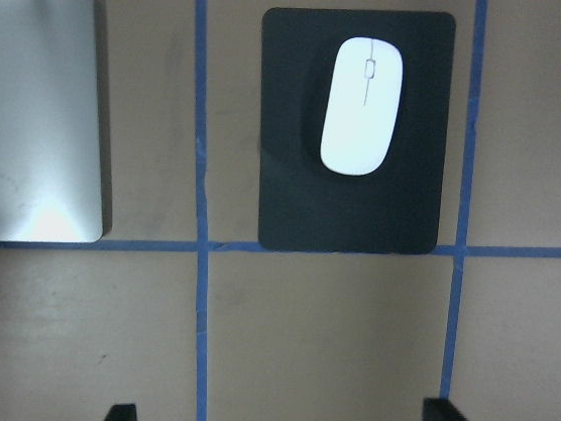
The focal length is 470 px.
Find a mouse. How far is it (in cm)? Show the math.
Location: (368, 70)
Edge pixels: (350, 174), (374, 38)
Apparent span = sqrt((374 - 350)^2 + (174 - 38)^2) = 138 px
Real span: about 11.2 cm
Distance from the camera = focal length * real span / apparent span = 470 * 11.2 / 138 = 38.1 cm
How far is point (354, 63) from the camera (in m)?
0.383
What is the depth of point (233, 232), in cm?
42.8
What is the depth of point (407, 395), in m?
0.462
